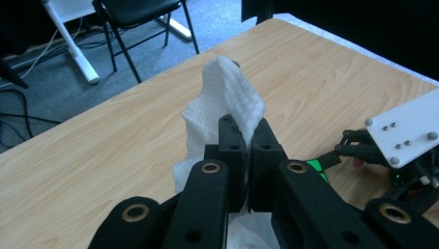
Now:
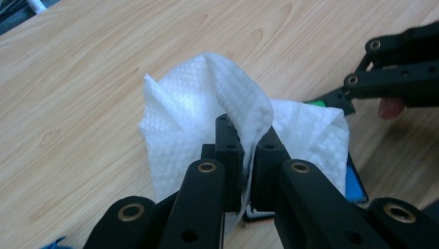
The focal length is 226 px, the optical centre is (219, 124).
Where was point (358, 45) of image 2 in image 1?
[339, 129]
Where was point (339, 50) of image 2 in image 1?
[327, 132]
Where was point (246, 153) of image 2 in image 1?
moved
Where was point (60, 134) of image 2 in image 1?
[163, 165]
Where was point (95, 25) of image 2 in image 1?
[177, 98]
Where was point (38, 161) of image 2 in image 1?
[152, 180]
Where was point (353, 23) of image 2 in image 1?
[335, 116]
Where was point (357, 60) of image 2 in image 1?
[339, 138]
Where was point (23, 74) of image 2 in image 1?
[132, 124]
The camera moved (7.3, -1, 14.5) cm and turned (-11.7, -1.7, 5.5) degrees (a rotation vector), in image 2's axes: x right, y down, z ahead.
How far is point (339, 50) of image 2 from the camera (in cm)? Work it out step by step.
In image 1: (327, 132)
Lens distortion: small
Corrected for the turn = (327, 132) rotated by (11.7, 1.7, -5.5) degrees = (336, 74)
Shift in y = 74 - 50 = 24 px
Pixels from centre = 74 - 124 = -50 px
Depth = (focal length * move down - pixels from centre * move ahead) / shift = (226 * (-1) - (-50) * 14.5) / 24 = (-226 - (-725)) / 24 = 499 / 24 = 20.8 cm
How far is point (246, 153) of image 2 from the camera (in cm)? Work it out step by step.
In image 1: it moved, so can't triangulate
Estimated depth ~ 8.1 cm
